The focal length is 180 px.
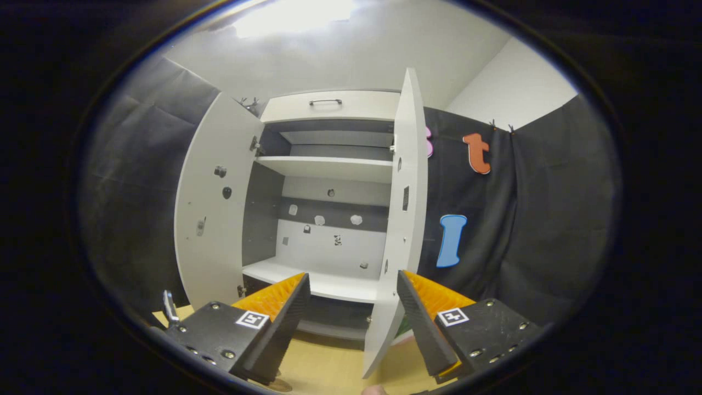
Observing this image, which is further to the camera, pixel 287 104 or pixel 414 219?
pixel 287 104

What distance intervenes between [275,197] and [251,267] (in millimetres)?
354

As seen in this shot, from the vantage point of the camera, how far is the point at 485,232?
75.3 cm

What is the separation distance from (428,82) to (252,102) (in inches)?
77.20

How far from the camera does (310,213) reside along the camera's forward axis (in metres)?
0.753

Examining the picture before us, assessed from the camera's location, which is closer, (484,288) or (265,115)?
(265,115)

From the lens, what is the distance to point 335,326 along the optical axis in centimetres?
51.5

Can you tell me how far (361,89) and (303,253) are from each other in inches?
31.55

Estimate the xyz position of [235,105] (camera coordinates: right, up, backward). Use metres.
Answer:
(-0.334, 0.312, -0.348)

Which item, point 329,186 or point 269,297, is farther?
point 329,186

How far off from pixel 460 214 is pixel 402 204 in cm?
69.2

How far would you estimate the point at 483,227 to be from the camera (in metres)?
0.756

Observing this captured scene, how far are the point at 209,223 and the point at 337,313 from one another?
63.9 cm

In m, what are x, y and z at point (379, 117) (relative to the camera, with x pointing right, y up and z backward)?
(0.087, 0.300, -0.492)

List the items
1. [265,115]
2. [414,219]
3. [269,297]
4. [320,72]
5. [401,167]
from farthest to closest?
1. [320,72]
2. [265,115]
3. [401,167]
4. [414,219]
5. [269,297]

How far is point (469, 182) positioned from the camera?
0.780m

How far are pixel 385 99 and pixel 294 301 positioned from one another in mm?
644

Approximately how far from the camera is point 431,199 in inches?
31.35

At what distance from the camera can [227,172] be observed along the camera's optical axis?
0.402 meters

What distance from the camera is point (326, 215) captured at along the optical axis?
0.746m

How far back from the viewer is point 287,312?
0.266 ft

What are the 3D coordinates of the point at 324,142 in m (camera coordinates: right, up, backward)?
(-0.122, 0.301, -0.739)

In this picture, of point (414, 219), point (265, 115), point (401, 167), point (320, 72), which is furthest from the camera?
point (320, 72)
